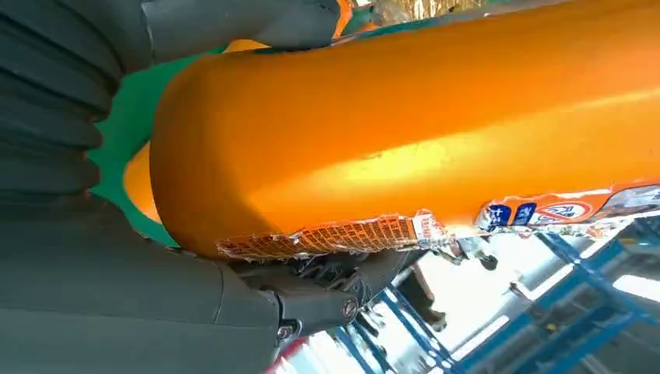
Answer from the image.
Operator: How far does the camera sit from point (156, 87)? No need to be exact.
Robot: ~282 mm
Operator: Checking: how far is point (131, 158) from my camera right now? No need to be exact.
Robot: ~318 mm
Operator: How distant is point (156, 87) from point (131, 158)? No need to be exact.
Robot: ~80 mm
